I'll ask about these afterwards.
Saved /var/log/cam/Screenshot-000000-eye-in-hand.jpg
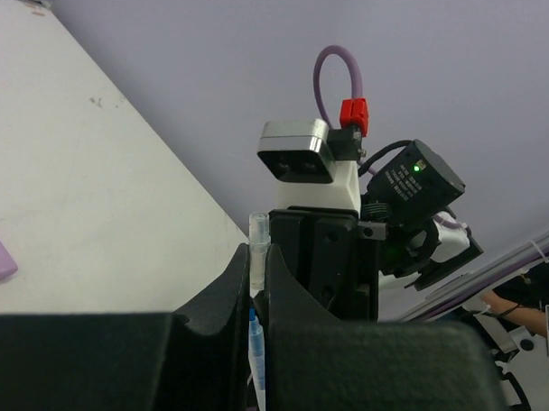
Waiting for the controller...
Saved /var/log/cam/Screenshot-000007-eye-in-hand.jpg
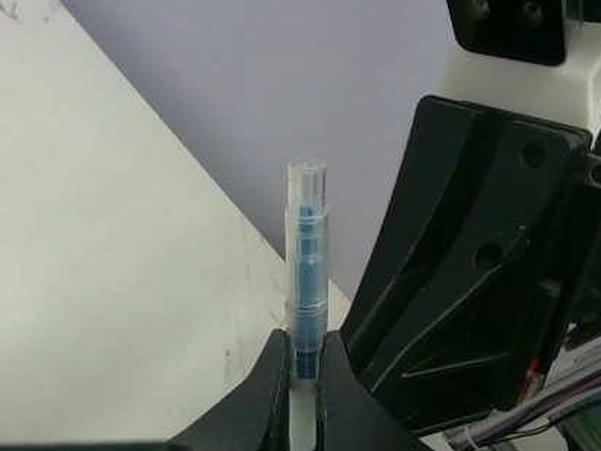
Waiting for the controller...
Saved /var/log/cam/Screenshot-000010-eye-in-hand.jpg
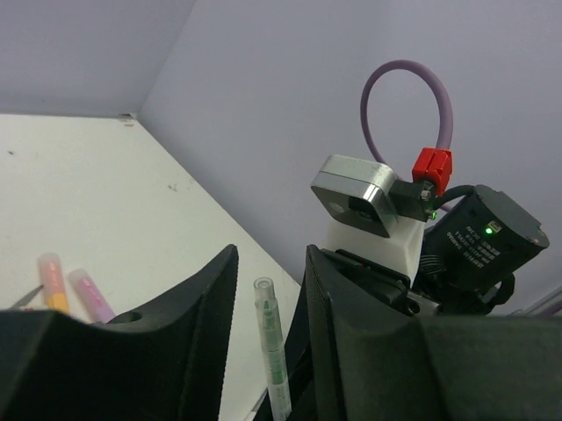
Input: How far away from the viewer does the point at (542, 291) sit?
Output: 26.7 inches.
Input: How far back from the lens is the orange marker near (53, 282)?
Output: 17.9 inches.
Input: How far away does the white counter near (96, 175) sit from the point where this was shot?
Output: 26.5 inches.
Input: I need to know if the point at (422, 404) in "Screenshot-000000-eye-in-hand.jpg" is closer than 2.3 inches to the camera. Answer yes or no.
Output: Yes.
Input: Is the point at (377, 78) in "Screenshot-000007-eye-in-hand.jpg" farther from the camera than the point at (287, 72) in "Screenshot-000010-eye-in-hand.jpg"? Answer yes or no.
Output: No.
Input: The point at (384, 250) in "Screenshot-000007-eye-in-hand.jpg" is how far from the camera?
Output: 7.3 inches.
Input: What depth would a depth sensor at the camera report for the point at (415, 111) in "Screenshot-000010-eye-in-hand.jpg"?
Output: 27.7 inches.
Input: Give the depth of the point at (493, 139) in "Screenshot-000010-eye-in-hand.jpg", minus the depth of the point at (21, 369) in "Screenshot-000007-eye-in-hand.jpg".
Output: 10.6 inches.
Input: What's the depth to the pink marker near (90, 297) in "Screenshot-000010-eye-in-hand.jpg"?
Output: 18.6 inches.
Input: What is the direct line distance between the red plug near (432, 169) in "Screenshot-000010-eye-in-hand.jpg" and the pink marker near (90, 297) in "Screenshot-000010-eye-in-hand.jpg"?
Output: 18.9 inches.
